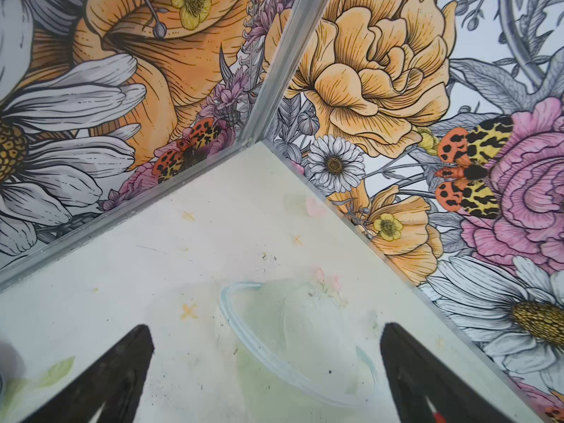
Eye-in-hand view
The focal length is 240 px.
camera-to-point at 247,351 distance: 321 mm
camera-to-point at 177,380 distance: 273 mm
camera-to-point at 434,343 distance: 474 mm
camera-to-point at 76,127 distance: 230 mm
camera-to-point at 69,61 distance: 186 mm
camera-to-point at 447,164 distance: 407 mm
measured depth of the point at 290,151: 567 mm
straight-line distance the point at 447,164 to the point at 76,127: 515 mm
